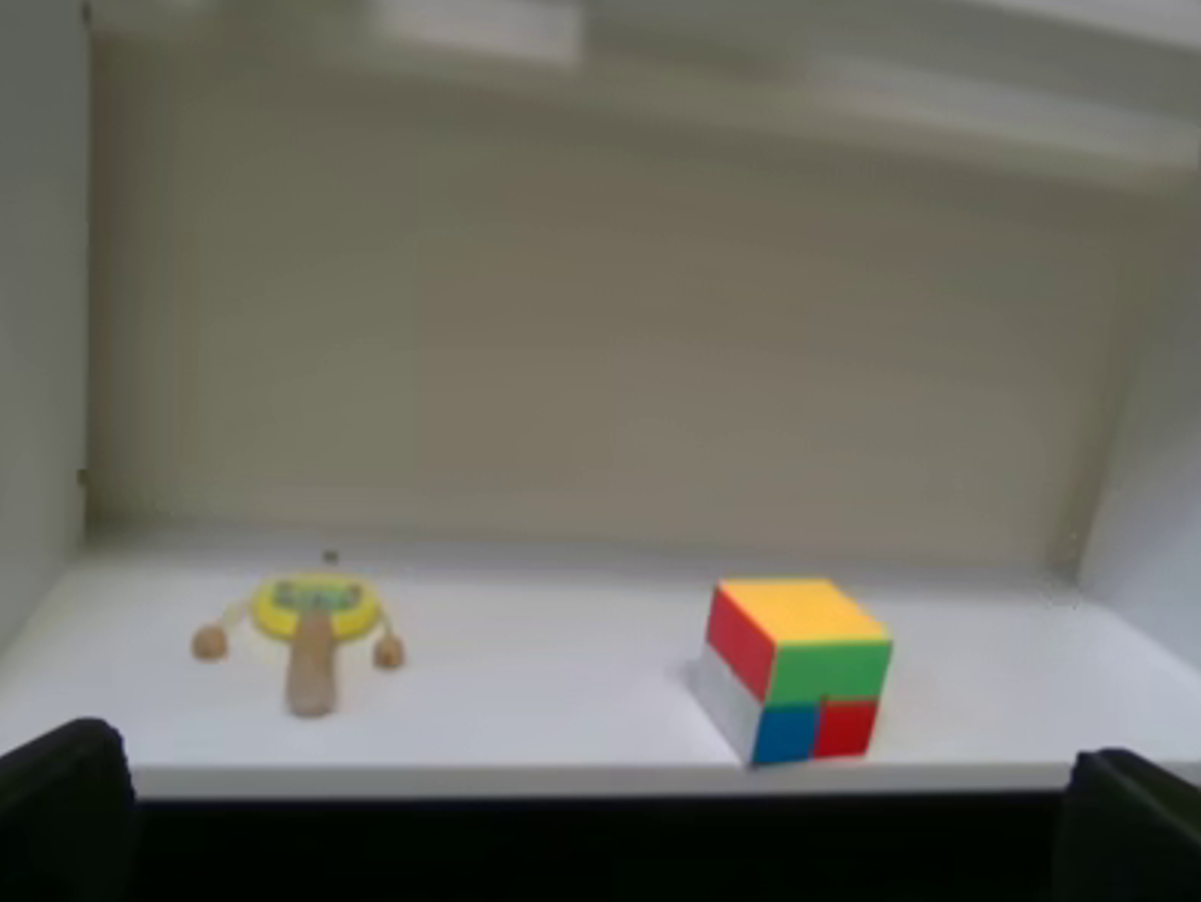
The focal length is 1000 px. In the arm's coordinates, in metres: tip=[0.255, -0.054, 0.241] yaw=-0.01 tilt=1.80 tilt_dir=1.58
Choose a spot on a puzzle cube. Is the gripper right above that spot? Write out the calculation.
Puzzle cube: at (797, 665)
Where the gripper would land: below the picture
Error right in the picture ≈ 0.075 m
Error up in the picture ≈ 0.231 m
Picture right, in the arm's axes = (cos(yaw), sin(yaw)) = (cos(-0.01), sin(-0.01)) = (1.000, -0.010)
Picture up, in the arm's axes = (-sin(yaw), cos(yaw)) = (0.010, 1.000)
Move = error right · picture right + error up · picture up = 0.075 · (1.000, -0.010) + 0.231 · (0.010, 1.000) = (0.077, 0.230) m
Goal = tip + move = (0.255, -0.054) + (0.077, 0.230) = (0.332, 0.176) m
Length of the move = √(0.077² + 0.230²) = 0.243 m
Lined up (within 0.02 m)? 0.243 ≥ 0.02, so no
